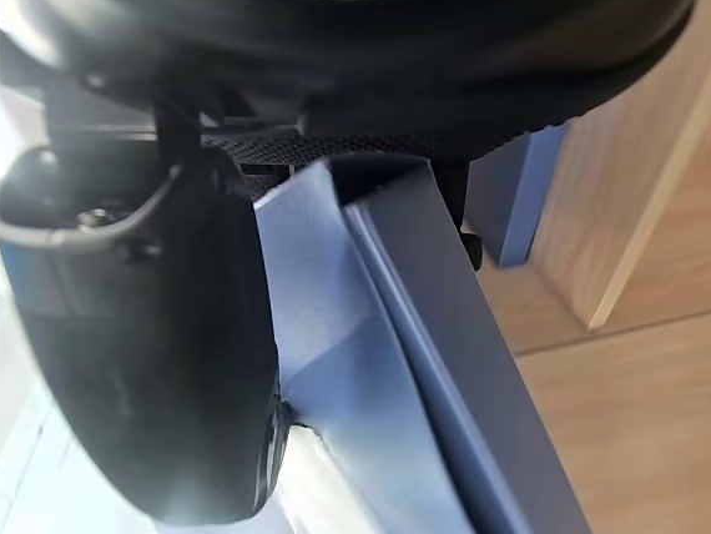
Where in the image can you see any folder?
(417, 388)

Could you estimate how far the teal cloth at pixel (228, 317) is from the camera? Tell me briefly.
I'd need a view that shows the teal cloth, and this one doesn't.

